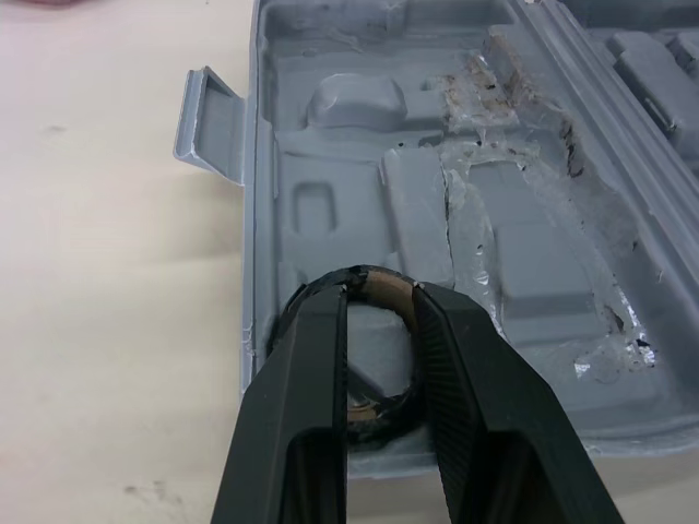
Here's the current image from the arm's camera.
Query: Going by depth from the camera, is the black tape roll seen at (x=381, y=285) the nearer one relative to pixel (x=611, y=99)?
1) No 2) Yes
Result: 2
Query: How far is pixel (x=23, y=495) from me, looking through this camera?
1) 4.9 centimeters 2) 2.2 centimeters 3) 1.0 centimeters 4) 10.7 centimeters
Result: 4
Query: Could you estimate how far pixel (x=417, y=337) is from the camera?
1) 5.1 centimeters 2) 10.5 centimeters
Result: 2
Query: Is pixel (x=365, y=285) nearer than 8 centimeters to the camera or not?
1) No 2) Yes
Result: 1
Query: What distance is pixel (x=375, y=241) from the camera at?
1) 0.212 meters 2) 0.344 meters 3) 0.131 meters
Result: 3
